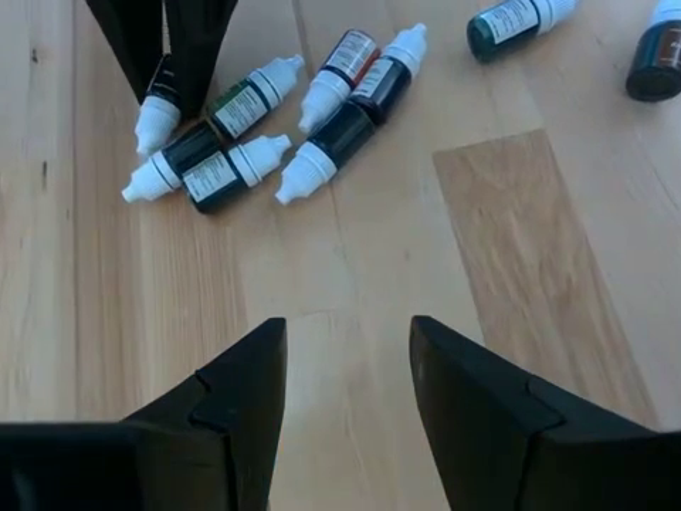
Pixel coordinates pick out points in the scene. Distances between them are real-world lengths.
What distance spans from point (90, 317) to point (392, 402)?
132mm

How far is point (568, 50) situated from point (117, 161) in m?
0.209

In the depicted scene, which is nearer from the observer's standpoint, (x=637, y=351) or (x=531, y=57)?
(x=637, y=351)

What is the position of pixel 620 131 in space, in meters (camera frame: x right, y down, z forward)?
(0.110, -0.049, 0.188)

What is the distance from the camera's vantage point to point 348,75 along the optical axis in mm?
192

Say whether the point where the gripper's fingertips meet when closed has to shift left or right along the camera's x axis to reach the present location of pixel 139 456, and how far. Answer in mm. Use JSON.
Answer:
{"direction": "left", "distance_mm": 18}

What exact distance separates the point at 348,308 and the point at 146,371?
8.6 centimetres

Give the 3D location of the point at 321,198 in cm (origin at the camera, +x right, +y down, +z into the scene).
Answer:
(-0.8, -2.4, 19.5)

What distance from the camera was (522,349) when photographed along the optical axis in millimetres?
168

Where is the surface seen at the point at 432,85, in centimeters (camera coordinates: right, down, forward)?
(4.0, -7.4, 20.6)

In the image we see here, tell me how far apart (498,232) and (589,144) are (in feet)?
0.170

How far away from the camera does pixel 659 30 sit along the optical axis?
0.182m

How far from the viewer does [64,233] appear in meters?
0.206

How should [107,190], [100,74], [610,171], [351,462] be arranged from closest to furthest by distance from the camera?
[351,462] → [610,171] → [107,190] → [100,74]

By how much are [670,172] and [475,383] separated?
158 mm

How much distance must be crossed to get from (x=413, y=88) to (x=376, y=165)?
40mm

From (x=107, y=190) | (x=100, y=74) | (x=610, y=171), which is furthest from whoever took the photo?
(x=100, y=74)

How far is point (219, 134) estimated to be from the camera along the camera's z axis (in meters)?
0.197

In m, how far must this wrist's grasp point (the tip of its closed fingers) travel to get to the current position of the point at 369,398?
0.067

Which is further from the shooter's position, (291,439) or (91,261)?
(91,261)

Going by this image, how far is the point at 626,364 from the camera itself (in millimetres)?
162

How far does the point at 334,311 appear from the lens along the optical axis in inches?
7.09

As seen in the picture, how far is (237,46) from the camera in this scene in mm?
227

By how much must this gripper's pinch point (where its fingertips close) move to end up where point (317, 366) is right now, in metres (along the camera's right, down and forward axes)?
(-0.012, 0.022, 0.064)

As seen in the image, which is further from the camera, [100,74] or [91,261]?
[100,74]

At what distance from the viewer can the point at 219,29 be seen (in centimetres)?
19.5

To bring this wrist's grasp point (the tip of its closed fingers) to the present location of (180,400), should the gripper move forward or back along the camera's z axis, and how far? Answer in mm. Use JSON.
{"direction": "back", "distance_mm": 45}
